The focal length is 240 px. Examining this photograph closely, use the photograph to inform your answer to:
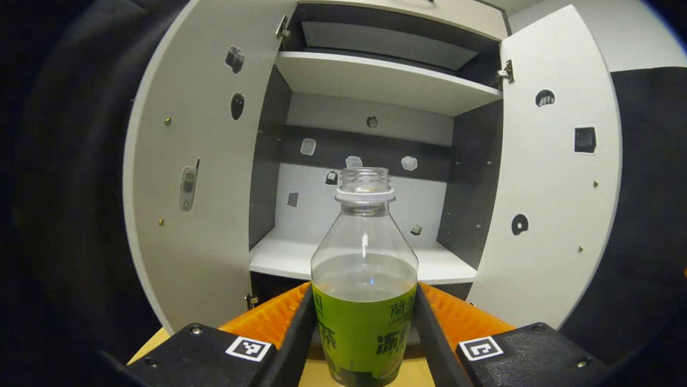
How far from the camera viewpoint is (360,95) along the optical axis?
588 mm

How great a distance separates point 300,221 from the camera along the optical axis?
0.660 metres

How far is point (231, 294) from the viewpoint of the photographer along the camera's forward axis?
0.317 metres

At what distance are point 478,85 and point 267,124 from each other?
45.5 centimetres

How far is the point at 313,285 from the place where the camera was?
0.122 meters

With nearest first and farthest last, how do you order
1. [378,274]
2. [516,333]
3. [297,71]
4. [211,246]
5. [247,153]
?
[516,333], [378,274], [211,246], [247,153], [297,71]

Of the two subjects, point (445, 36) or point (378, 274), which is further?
point (445, 36)

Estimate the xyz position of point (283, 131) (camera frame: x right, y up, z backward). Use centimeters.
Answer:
(-16.6, 18.8, -61.4)

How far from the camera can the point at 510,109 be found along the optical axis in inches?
13.94

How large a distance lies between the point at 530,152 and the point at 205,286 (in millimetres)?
529

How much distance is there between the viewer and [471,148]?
527 millimetres

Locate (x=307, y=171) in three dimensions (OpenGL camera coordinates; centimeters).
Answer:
(-9.9, 6.6, -64.2)

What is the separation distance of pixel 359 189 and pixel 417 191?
22.89 inches

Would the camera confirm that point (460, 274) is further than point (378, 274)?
Yes

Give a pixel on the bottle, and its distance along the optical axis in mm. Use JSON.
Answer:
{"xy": [363, 281], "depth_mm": 106}

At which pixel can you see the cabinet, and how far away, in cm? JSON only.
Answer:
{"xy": [374, 80], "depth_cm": 45.8}

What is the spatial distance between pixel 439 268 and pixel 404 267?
0.412m

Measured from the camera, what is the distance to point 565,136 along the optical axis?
218mm

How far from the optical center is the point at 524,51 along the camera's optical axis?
0.917ft
